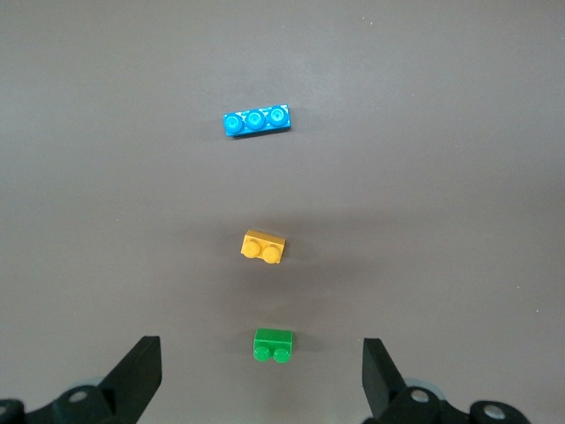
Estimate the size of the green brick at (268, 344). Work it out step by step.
Actual span ≈ 6.2 cm
Endpoints: (253, 343), (291, 347)
Apparent span = √((291 - 253)² + (347 - 343)²) = 38 px
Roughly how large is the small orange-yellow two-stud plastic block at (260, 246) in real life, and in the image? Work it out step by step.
Actual span ≈ 6.1 cm
Endpoints: (244, 242), (282, 252)
Apparent span = √((282 - 244)² + (252 - 242)²) = 39 px
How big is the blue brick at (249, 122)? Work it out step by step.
Actual span ≈ 9.3 cm
Endpoints: (224, 126), (290, 116)
Apparent span = √((290 - 224)² + (126 - 116)²) = 67 px
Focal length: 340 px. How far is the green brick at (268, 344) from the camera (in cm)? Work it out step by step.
Distance = focal length × actual span / apparent span = 340 × 6.2 / 38 = 55.5 cm
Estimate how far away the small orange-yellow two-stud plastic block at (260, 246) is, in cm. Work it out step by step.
Distance = focal length × actual span / apparent span = 340 × 6.1 / 39 = 53.2 cm
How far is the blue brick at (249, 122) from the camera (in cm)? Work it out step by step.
Distance = focal length × actual span / apparent span = 340 × 9.3 / 67 = 47.2 cm
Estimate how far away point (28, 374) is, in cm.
62.8
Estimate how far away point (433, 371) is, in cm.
59.7
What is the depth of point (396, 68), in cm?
50.1
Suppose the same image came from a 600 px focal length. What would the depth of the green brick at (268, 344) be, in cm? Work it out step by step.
Distance = focal length × actual span / apparent span = 600 × 6.2 / 38 = 97.9 cm
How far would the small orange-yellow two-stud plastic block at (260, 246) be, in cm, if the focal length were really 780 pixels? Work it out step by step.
Distance = focal length × actual span / apparent span = 780 × 6.1 / 39 = 122.0 cm
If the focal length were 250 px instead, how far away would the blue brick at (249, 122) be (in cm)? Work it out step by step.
Distance = focal length × actual span / apparent span = 250 × 9.3 / 67 = 34.7 cm
